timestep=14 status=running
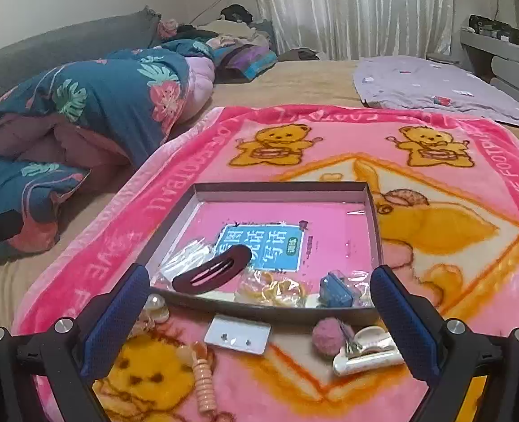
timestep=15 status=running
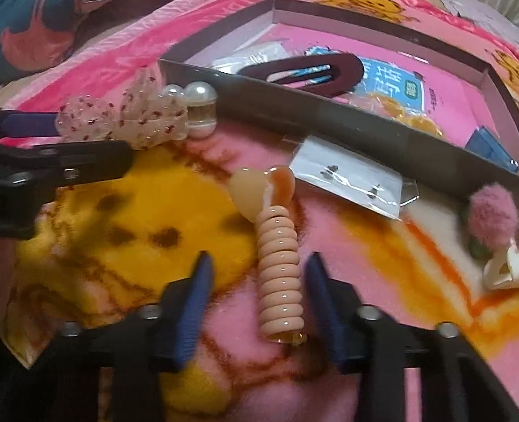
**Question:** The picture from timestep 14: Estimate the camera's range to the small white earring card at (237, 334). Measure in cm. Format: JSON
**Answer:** {"result_cm": 26.7}

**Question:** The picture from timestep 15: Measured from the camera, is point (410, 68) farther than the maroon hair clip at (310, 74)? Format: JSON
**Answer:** {"result": true}

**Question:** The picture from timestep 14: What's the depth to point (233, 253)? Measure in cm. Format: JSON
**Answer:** {"result_cm": 34.0}

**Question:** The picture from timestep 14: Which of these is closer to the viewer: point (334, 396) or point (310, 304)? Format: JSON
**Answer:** {"result": "point (334, 396)"}

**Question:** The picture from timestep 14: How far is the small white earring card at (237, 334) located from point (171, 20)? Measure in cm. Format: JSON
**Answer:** {"result_cm": 223.2}

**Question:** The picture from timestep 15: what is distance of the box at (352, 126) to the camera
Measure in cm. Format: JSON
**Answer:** {"result_cm": 14.4}

